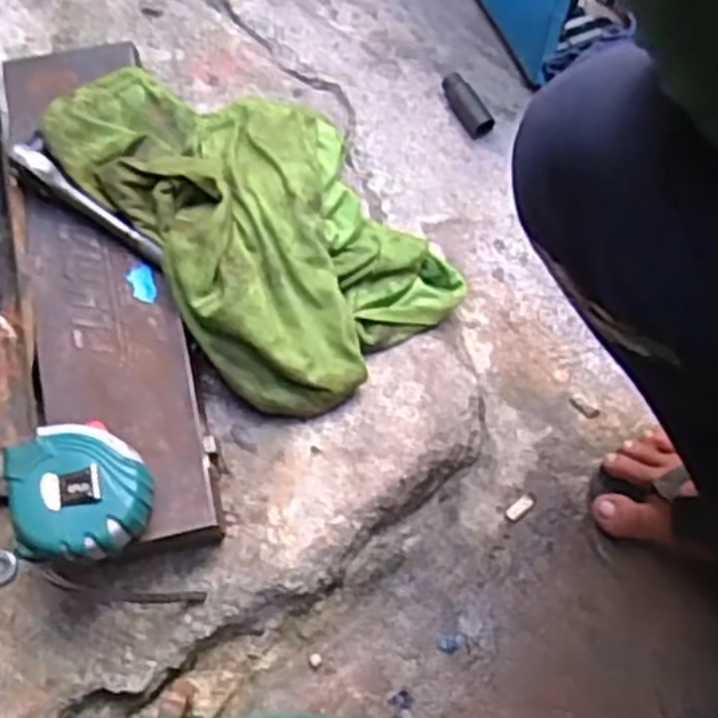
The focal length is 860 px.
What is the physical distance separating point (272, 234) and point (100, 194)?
13.8 cm

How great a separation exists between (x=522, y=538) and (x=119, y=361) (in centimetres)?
34.6

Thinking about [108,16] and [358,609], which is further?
[108,16]

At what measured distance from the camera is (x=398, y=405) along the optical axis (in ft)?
2.247

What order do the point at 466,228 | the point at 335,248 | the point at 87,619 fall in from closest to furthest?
the point at 87,619 < the point at 335,248 < the point at 466,228

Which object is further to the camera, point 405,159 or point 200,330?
point 405,159

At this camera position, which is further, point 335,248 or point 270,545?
point 335,248

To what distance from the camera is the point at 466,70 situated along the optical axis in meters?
0.870

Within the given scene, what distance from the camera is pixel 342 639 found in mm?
657

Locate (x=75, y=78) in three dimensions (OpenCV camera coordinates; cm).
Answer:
(-23.3, -23.1, 73.0)

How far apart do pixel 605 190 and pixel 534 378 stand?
0.358m

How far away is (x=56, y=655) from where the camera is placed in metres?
0.620

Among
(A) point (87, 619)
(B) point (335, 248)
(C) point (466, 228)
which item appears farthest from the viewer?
(C) point (466, 228)

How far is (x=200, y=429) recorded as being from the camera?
629 mm

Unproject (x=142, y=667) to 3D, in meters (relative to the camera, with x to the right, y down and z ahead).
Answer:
(-0.158, 0.226, 0.627)

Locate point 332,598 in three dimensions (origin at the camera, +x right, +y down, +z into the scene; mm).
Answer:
(-20, 187, 664)

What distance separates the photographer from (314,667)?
648 millimetres

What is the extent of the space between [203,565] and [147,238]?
25.2 centimetres

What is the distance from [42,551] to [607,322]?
0.383 meters

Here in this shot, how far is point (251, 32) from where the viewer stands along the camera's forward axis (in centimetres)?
88.1

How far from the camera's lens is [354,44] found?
876mm

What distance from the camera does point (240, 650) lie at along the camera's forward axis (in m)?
0.656

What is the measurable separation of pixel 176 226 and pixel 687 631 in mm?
514
